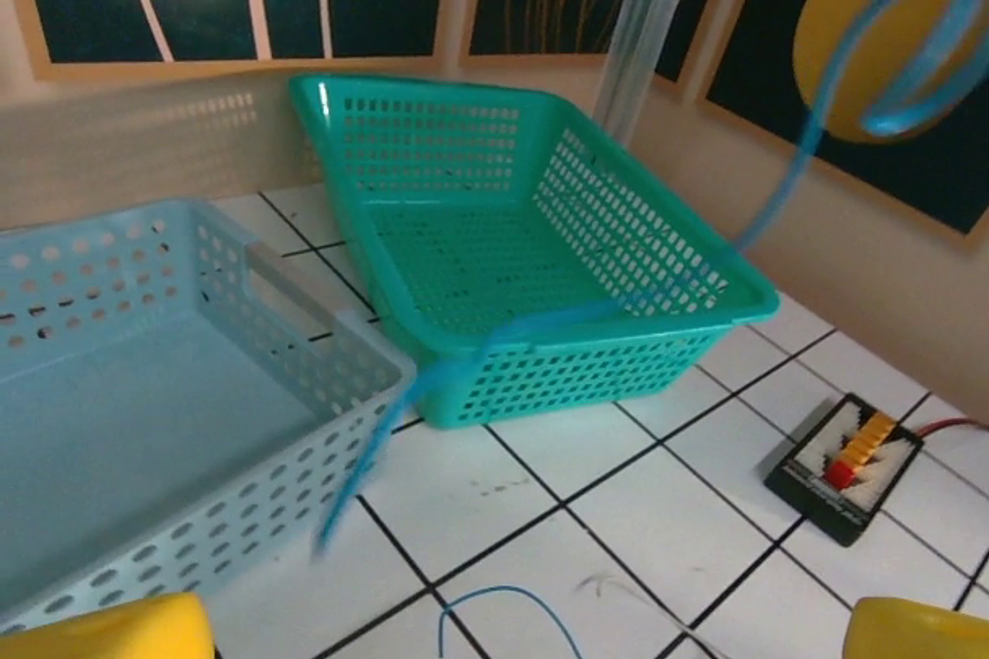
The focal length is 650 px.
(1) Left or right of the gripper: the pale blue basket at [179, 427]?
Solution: Left
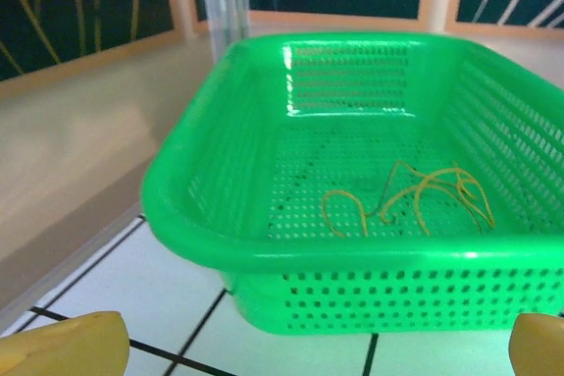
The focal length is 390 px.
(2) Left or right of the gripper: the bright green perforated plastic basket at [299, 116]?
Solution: Left
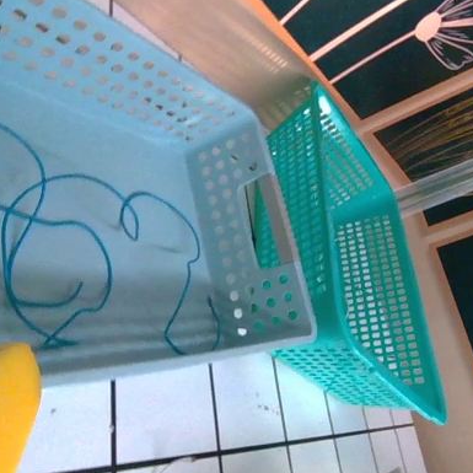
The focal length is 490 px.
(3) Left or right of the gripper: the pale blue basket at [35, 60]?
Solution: Left
